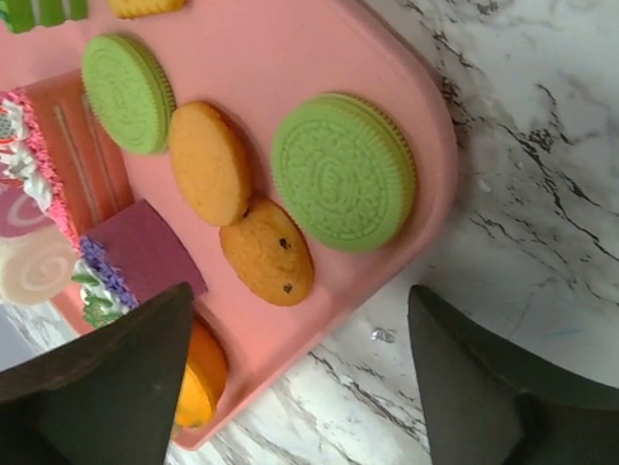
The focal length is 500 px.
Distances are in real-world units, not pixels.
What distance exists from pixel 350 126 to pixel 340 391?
119 millimetres

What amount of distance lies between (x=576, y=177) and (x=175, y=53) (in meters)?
0.124

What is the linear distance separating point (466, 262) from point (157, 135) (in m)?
0.114

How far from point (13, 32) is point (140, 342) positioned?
0.127 meters

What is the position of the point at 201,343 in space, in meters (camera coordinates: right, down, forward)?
(-0.049, 0.050, 0.227)

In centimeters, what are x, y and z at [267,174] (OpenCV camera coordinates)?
(-1.4, -1.9, 16.2)

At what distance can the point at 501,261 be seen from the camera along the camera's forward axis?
126 millimetres

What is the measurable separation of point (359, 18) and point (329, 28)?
0.015 metres

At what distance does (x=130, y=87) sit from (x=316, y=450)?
0.591 feet

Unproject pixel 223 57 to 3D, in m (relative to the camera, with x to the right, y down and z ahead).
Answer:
(-0.026, -0.052, 0.149)

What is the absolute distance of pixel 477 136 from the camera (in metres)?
0.115

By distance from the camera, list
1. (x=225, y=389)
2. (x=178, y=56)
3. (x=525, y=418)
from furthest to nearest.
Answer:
(x=225, y=389) > (x=178, y=56) > (x=525, y=418)

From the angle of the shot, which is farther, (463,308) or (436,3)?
(463,308)

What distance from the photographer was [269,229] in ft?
0.543

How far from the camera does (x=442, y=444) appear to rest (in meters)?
0.110

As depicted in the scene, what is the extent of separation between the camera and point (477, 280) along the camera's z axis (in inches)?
5.26

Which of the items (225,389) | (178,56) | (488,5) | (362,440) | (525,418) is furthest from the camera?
(225,389)

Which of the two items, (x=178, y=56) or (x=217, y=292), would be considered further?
(x=217, y=292)

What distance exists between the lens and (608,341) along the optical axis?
0.118m

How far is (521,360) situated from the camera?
0.089 metres

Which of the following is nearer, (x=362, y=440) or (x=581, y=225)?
(x=581, y=225)

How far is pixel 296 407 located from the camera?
230 millimetres

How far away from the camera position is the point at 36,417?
0.069 metres
